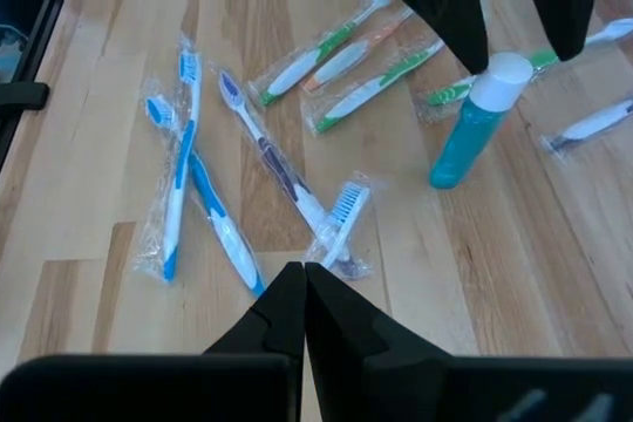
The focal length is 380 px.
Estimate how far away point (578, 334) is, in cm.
21.0
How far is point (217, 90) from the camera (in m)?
0.316
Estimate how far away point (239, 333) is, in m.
0.066
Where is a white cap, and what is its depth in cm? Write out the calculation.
Position in the image: (499, 83)
Endpoints: (485, 71), (519, 93)
Apparent size = √((519 - 485)² + (93 - 71)²) = 40 px
Real size ≈ 2.0 cm
Depth = focal length × real size / apparent size = 380 × 2.0 / 40 = 19.0 cm
